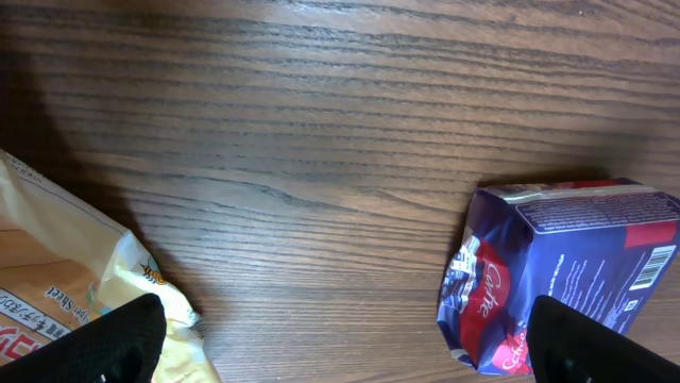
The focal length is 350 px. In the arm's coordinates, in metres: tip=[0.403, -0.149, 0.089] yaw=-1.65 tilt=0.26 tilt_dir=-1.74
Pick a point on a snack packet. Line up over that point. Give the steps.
Snack packet: pixel (79, 267)
Where the gripper would land: (291, 173)
Gap right in the picture ≈ -0.087 m
Gap up in the picture ≈ -0.013 m
Picture right, in the arm's axes = (cos(yaw), sin(yaw)) = (cos(-1.65), sin(-1.65)) = (-0.079, -0.997)
Picture up, in the arm's axes = (-sin(yaw), cos(yaw)) = (0.997, -0.079)
Move = gap right * picture right + gap up * picture up = -0.087 * (-0.079, -0.997) + (-0.013) * (0.997, -0.079) = (-0.006, 0.088) m
Target = tip + move = (0.403, -0.149) + (-0.006, 0.088) = (0.397, -0.061) m
Distance to move = sqrt((-0.006)^2 + 0.088^2) = 0.088 m
Lined up already (within 0.02 m)? 0.088 >= 0.02, so no
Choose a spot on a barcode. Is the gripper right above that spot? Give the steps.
Barcode: pixel (662, 253)
Where the gripper would land: (291, 173)
Gap right in the picture ≈ 0.208 m
Gap up in the picture ≈ -0.050 m
Picture right, in the arm's axes = (cos(yaw), sin(yaw)) = (cos(-1.65), sin(-1.65)) = (-0.079, -0.997)
Picture up, in the arm's axes = (-sin(yaw), cos(yaw)) = (0.997, -0.079)
Move = gap right * picture right + gap up * picture up = 0.208 * (-0.079, -0.997) + (-0.050) * (0.997, -0.079) = (-0.066, -0.203) m
Target = tip + move = (0.403, -0.149) + (-0.066, -0.203) = (0.337, -0.352) m
Distance to move = sqrt((-0.066)^2 + (-0.203)^2) = 0.213 m
Lined up (within 0.02 m)? 0.213 >= 0.02, so no
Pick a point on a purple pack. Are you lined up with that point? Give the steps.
Purple pack: pixel (572, 240)
Where the gripper would land: (291, 173)
Gap right in the picture ≈ 0.138 m
Gap up in the picture ≈ -0.030 m
Picture right, in the arm's axes = (cos(yaw), sin(yaw)) = (cos(-1.65), sin(-1.65)) = (-0.079, -0.997)
Picture up, in the arm's axes = (-sin(yaw), cos(yaw)) = (0.997, -0.079)
Move = gap right * picture right + gap up * picture up = 0.138 * (-0.079, -0.997) + (-0.030) * (0.997, -0.079) = (-0.041, -0.135) m
Target = tip + move = (0.403, -0.149) + (-0.041, -0.135) = (0.362, -0.284) m
Distance to move = sqrt((-0.041)^2 + (-0.135)^2) = 0.141 m
Lined up (within 0.02 m)? 0.141 >= 0.02, so no
